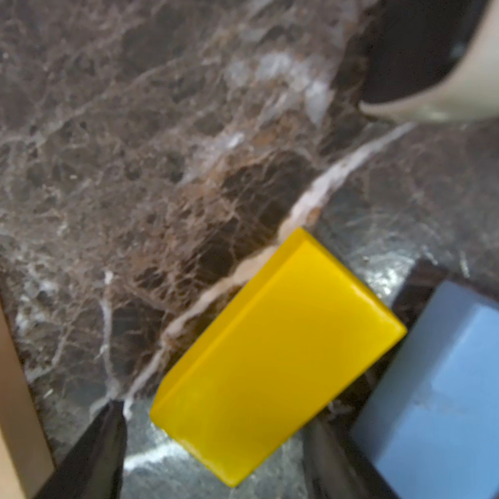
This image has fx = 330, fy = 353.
The yellow block at (274,355) lies roughly 3.3 cm from the fingertips.
The light blue block at (471,396) lies roughly 6.4 cm from the fingertips.
